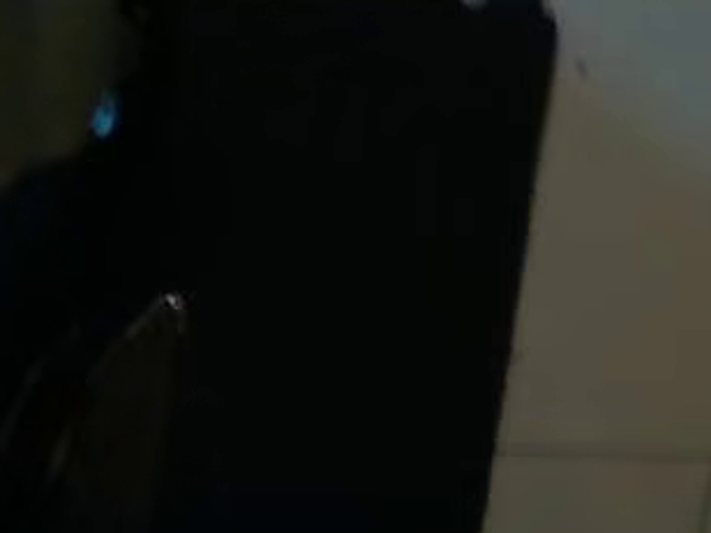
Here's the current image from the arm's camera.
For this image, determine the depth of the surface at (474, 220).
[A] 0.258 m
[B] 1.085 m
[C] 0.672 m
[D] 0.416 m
[C] 0.672 m
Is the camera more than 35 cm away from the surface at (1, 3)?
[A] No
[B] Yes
[A] No
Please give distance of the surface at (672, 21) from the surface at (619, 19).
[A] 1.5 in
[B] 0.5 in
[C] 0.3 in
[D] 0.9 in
[A] 1.5 in
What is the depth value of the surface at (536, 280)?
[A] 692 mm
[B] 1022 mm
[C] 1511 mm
[A] 692 mm
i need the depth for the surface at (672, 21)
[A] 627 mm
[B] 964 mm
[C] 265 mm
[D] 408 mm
[A] 627 mm
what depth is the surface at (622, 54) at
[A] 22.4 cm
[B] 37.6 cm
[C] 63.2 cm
[C] 63.2 cm
